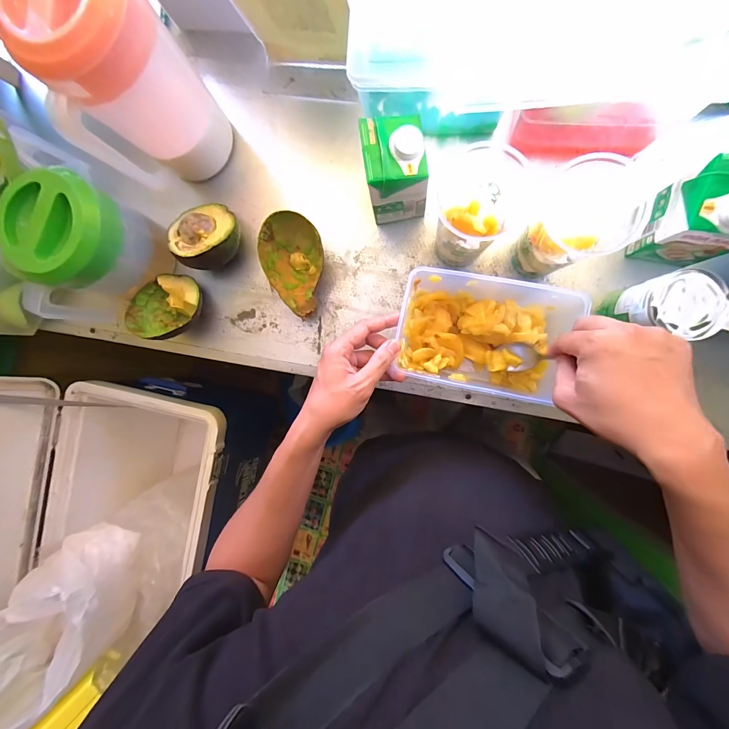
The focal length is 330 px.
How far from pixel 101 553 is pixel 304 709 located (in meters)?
0.56

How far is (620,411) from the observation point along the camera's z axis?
0.829ft

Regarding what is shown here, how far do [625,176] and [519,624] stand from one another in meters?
0.53

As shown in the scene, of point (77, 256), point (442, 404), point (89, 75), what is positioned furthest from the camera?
point (442, 404)

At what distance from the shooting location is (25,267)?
0.37m

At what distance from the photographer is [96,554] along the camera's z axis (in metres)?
0.53

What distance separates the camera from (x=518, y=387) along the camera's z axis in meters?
0.44

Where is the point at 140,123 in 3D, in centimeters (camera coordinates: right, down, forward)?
(-26.5, -28.6, 38.6)

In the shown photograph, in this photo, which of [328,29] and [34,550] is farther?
[34,550]

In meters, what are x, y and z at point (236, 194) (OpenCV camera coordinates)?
(-0.197, -0.263, 0.502)

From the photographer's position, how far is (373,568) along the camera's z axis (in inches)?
9.85

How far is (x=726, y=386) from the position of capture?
1.385 feet

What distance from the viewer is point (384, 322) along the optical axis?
1.231ft

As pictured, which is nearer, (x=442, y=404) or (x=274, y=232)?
(x=274, y=232)

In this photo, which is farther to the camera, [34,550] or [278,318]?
[34,550]

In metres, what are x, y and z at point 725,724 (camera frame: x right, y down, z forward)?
(0.243, 0.242, 0.219)

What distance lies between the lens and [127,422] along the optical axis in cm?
74.8

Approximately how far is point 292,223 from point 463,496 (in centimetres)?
41.2

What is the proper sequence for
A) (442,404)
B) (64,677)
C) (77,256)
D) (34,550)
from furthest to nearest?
(442,404) → (34,550) → (64,677) → (77,256)

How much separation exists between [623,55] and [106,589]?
1.05m

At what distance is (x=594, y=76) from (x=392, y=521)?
0.60 meters

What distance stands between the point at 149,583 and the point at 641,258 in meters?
0.92

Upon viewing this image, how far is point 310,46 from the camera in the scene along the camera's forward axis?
1.454 ft
